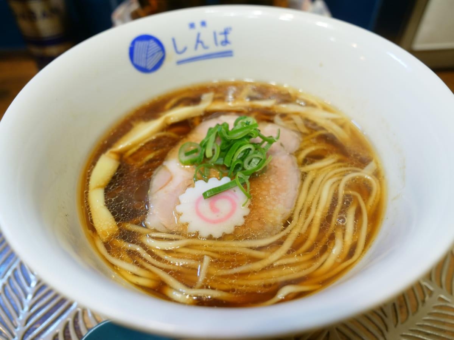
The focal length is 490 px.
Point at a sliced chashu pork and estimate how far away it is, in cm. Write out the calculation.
Location: (261, 190)
Opposite edges: (150, 194), (299, 176)
Size in pixels = √((299 - 150)² + (194 - 176)²) = 150 px
Physical size ≈ 8.0 cm
Distance = focal length × physical size / size in pixels = 490 × 8.0 / 150 = 26.1 cm
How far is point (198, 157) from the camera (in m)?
0.270
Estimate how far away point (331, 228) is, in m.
0.246
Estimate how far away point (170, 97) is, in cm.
31.9
